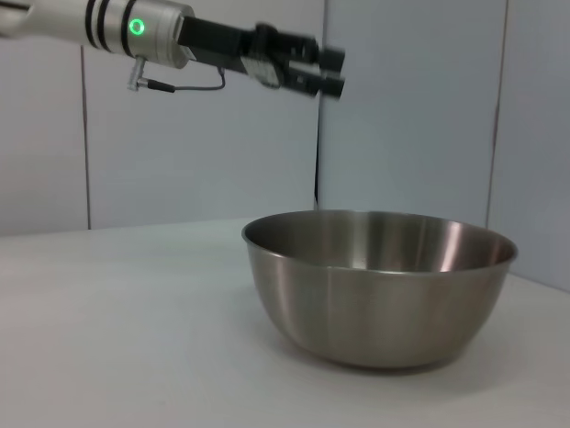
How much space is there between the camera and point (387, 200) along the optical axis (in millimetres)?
873

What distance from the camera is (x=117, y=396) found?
1.279 ft

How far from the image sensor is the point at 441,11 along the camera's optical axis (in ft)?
2.46

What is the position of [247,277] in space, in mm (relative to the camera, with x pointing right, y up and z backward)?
(-44, -75, -649)

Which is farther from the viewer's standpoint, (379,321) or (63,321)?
(63,321)

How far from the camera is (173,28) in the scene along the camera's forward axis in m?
0.53

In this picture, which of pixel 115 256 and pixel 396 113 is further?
pixel 396 113

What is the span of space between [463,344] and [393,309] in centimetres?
8.1

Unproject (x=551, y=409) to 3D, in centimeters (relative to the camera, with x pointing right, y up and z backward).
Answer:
(18.0, -13.2, -37.9)

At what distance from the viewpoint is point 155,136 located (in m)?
0.89

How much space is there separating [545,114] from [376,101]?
306mm

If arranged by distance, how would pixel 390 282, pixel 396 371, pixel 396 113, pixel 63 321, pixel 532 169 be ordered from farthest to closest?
pixel 396 113
pixel 532 169
pixel 63 321
pixel 396 371
pixel 390 282

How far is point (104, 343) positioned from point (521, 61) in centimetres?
54.1

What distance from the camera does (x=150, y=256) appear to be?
2.415ft

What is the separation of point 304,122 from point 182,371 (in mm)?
652

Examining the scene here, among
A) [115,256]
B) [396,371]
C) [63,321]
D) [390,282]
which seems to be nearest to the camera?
[390,282]

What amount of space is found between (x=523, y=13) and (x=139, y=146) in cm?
57.1

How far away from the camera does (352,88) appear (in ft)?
3.07

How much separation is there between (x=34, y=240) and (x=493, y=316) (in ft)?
2.04

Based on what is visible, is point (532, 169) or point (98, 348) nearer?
point (98, 348)

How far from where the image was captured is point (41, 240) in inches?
31.78

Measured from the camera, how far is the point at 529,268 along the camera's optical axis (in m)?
0.65

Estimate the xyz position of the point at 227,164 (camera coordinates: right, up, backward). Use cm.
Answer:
(-9.9, 8.4, -95.3)
